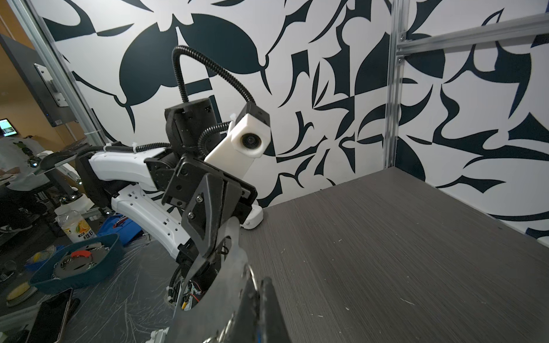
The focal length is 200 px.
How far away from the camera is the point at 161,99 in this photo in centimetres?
59.8

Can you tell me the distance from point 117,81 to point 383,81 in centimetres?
89.2

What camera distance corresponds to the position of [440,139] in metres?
0.672

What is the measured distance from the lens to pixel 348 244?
0.554m

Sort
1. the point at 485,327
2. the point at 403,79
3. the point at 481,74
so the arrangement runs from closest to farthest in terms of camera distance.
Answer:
the point at 485,327 → the point at 481,74 → the point at 403,79

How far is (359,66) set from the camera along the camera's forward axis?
28.52 inches

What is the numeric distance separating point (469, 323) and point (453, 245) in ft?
0.578

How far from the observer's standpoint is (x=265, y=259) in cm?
55.4

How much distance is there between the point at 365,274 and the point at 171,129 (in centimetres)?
49.8

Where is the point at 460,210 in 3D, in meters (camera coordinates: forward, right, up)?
(0.594, 0.514, -0.103)

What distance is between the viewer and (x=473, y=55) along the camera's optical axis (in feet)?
1.782

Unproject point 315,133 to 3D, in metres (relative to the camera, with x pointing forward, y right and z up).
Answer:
(0.778, 0.152, 0.136)

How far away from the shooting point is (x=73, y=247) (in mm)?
655

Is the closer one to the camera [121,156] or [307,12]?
[121,156]

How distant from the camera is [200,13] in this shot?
1.793 feet

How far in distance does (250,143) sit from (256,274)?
0.425 meters

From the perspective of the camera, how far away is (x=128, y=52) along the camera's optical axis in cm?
53.6

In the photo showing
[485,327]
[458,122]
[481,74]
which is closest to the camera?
[485,327]

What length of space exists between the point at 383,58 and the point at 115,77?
0.878 m

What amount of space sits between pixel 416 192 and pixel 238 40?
728 mm

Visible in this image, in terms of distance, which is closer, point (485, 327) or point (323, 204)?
point (485, 327)

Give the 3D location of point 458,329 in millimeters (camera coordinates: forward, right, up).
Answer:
(367, 317, -257)

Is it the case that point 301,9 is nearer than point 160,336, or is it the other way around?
point 160,336
